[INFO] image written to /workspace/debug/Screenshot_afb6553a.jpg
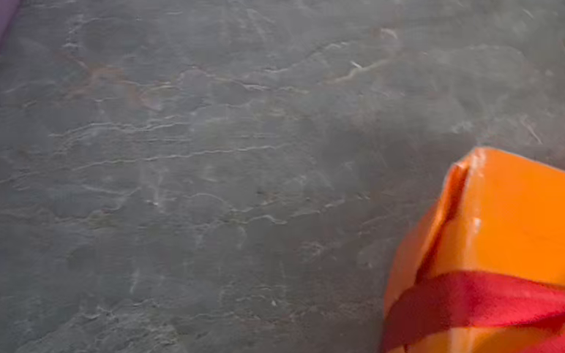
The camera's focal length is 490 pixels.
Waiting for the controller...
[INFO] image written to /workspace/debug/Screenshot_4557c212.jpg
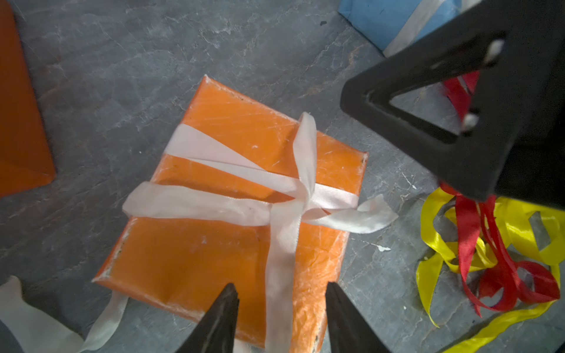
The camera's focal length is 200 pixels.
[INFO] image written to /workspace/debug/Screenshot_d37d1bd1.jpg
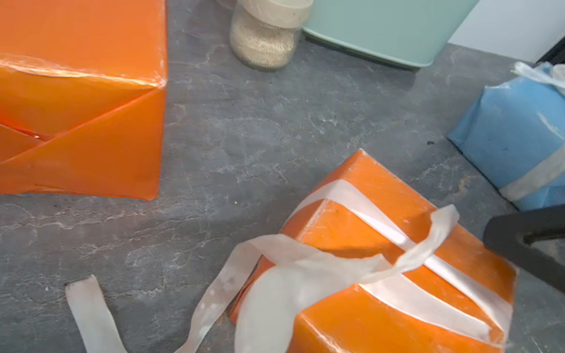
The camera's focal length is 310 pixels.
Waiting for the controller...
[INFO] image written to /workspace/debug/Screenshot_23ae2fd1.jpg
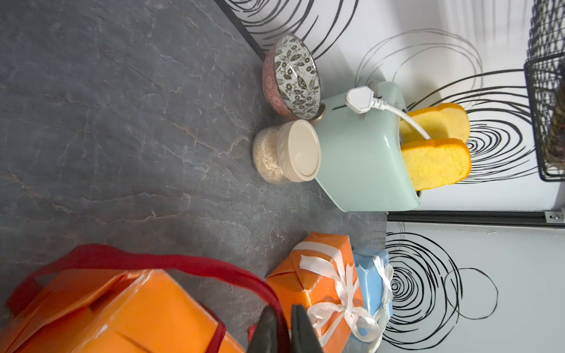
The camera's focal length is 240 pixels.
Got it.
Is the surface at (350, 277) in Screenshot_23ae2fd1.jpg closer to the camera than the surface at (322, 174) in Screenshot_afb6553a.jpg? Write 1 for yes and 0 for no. 0
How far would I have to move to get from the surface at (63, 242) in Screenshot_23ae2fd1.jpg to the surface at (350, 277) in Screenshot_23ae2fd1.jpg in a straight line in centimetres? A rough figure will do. 35 centimeters.
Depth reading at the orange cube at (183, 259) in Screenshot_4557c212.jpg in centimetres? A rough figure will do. 11 centimeters.
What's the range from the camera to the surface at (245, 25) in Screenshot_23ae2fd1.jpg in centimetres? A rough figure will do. 39 centimeters.
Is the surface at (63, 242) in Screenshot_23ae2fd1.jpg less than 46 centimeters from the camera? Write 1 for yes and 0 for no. 1
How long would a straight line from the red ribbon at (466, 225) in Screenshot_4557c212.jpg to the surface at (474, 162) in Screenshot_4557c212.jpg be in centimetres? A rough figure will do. 21 centimeters.
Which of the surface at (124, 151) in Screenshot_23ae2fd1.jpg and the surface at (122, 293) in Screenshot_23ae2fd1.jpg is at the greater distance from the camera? The surface at (124, 151) in Screenshot_23ae2fd1.jpg.
